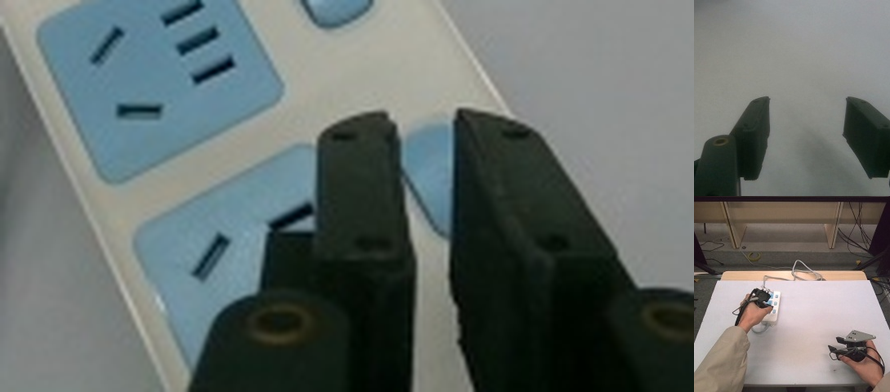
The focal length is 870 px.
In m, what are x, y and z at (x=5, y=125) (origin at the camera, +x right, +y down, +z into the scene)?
(-0.070, -0.015, 0.179)

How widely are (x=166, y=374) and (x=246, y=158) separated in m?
0.037

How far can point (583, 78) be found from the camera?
17.8 centimetres

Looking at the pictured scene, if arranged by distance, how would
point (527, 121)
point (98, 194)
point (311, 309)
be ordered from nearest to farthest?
point (311, 309) → point (98, 194) → point (527, 121)

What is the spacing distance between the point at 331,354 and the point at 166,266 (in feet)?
0.257

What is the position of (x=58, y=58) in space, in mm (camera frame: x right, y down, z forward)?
(-51, -24, 151)

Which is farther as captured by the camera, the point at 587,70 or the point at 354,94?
the point at 587,70

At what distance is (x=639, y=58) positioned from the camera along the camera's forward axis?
178 millimetres

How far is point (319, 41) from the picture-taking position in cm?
15.0

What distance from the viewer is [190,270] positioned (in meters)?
0.141

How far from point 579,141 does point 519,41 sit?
0.025 m

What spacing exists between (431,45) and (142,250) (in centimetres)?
5.9

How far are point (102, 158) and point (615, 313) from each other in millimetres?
99

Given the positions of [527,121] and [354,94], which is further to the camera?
[527,121]

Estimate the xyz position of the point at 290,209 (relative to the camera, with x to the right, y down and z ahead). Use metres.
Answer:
(-0.009, 0.002, 0.143)

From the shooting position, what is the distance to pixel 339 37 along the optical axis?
0.150 metres

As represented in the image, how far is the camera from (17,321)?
170 mm

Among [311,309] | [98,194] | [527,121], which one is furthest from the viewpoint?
[527,121]

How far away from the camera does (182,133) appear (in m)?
0.147

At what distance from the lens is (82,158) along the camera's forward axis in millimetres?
147

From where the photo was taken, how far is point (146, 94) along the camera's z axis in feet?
0.487

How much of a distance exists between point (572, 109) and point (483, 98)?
0.121 ft
